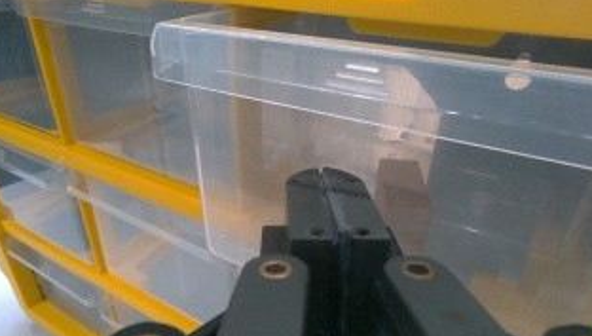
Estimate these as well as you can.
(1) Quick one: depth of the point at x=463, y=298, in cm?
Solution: 6.6 centimeters.
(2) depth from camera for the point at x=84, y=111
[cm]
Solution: 20.9 centimeters.
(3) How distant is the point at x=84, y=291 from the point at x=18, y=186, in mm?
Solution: 90 millimeters.
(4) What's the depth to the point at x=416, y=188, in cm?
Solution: 10.6 centimeters.
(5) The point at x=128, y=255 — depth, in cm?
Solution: 24.7 centimeters.
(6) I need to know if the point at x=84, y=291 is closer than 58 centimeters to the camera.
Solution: Yes.
